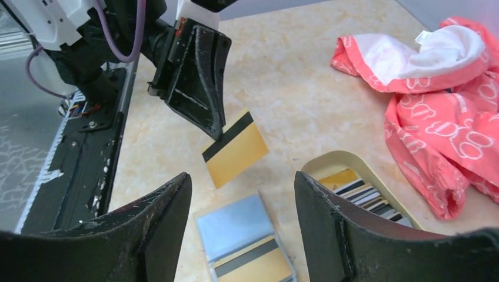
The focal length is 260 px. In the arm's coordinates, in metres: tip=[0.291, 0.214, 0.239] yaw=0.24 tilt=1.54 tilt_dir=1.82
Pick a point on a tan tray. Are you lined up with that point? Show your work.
Tan tray: pixel (338, 161)
Going straight down, the gripper lands at: (260, 264)
Gap right in the picture ≈ 0.123 m
Gap up in the picture ≈ 0.140 m
Picture right, in the arm's axes = (cos(yaw), sin(yaw)) = (cos(0.24), sin(0.24)) = (0.971, 0.238)
Picture up, in the arm's axes = (-sin(yaw), cos(yaw)) = (-0.238, 0.971)
Move = gap right × picture right + gap up × picture up = 0.123 × (0.971, 0.238) + 0.140 × (-0.238, 0.971) = (0.086, 0.165) m
New position = tip + move = (0.291, 0.214) + (0.086, 0.165) = (0.377, 0.379) m
Length of the move = √(0.086² + 0.165²) = 0.186 m
Lined up (within 0.02 m)? 0.186 ≥ 0.02, so no
